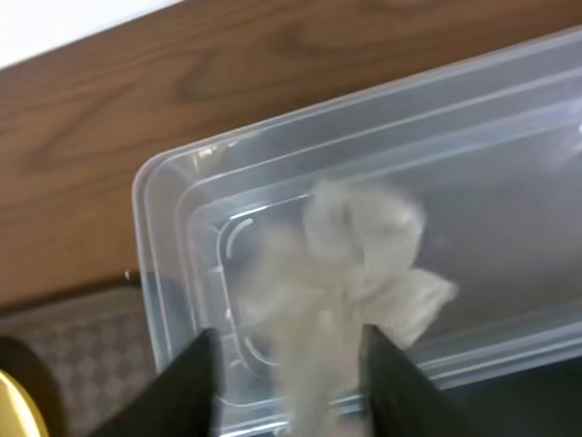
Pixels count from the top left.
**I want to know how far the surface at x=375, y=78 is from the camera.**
Approx. 12.1 inches.

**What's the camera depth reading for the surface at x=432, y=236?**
Approx. 10.5 inches.

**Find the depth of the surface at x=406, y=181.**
Approx. 11.0 inches.

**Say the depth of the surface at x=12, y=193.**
Approx. 12.3 inches.

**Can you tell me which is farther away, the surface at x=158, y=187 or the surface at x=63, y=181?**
The surface at x=63, y=181.

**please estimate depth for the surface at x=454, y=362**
Approx. 9.6 inches.

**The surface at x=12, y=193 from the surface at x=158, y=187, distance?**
Approx. 7.7 inches.

